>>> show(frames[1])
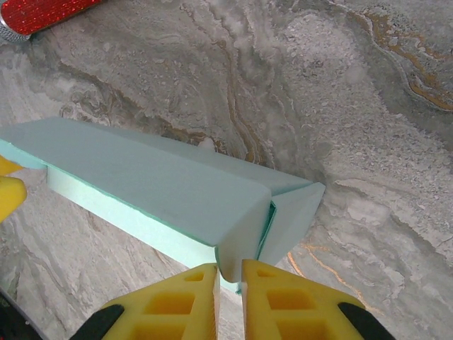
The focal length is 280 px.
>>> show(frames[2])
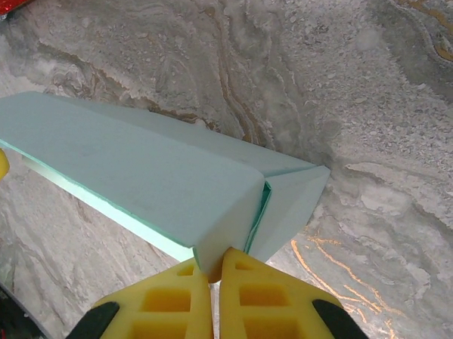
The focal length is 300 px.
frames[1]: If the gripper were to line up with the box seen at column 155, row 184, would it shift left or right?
left
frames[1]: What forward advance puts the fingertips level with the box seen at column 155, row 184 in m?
0.036 metres
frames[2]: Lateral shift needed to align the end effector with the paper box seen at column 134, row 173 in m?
0.028 metres to the left
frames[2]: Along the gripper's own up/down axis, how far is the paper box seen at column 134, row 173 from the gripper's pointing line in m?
0.024 metres up
